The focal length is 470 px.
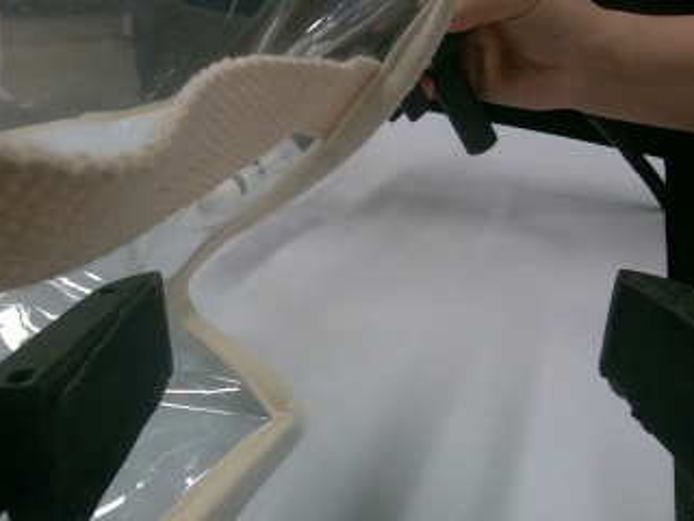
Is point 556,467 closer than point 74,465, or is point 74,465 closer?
point 74,465

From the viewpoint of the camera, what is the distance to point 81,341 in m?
0.067

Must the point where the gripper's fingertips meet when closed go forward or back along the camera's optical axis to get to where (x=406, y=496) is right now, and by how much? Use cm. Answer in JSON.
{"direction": "forward", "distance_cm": 4.0}

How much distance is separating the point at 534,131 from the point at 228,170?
1.921 feet

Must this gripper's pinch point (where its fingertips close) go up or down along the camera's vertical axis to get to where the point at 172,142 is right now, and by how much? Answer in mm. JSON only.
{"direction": "up", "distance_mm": 19}

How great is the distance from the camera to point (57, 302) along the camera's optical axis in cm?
21.6

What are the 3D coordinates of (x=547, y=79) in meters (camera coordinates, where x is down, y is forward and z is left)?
(-0.122, 0.319, -0.135)

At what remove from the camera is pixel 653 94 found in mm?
313

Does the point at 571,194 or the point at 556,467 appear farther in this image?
the point at 571,194

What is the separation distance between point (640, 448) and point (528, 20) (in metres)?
0.242

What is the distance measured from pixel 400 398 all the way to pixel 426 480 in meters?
0.037

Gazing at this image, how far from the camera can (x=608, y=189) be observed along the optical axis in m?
0.436

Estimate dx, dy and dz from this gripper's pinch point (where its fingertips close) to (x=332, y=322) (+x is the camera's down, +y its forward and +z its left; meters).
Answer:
(0.022, 0.114, 0.014)

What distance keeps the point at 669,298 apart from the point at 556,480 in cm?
12.2

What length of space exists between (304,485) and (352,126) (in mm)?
113

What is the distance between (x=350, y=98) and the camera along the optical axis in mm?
111

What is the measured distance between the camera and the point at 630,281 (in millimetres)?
78

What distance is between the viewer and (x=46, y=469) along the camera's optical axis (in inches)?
2.30

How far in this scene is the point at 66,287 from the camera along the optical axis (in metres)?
0.226

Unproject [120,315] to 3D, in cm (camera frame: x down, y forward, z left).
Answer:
(0.9, 7.5, 3.7)

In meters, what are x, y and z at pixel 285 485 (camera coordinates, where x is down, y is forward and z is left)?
(0.073, 0.151, 0.020)

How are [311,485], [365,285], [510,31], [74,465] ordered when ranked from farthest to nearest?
[510,31] → [365,285] → [311,485] → [74,465]

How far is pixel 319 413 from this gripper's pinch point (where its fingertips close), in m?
0.084

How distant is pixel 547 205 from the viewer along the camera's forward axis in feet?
1.273

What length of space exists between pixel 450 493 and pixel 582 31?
28.4 centimetres

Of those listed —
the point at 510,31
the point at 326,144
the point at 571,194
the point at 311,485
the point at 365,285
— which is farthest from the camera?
the point at 571,194
